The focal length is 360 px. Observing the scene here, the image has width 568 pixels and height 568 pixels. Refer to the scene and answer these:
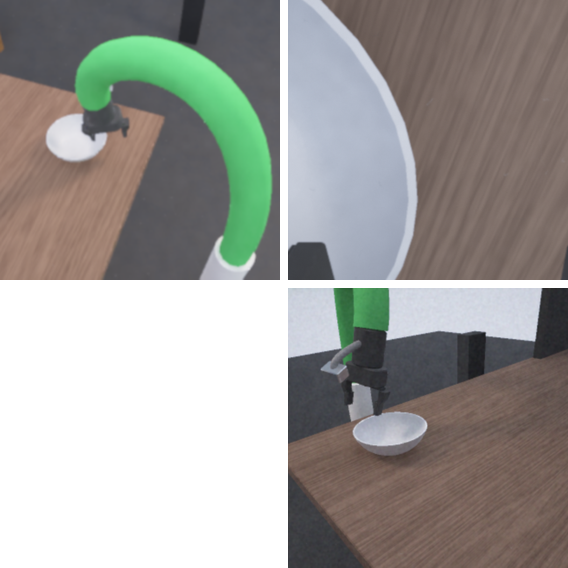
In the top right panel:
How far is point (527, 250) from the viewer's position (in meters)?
0.192

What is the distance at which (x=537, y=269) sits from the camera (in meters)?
0.195

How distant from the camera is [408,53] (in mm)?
162

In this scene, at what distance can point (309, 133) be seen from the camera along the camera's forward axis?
164 millimetres

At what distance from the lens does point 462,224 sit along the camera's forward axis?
0.185 meters

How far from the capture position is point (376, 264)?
0.474 ft

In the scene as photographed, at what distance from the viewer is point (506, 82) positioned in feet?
0.548

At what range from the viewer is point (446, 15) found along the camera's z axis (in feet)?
0.520

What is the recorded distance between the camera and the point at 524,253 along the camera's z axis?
0.192 meters
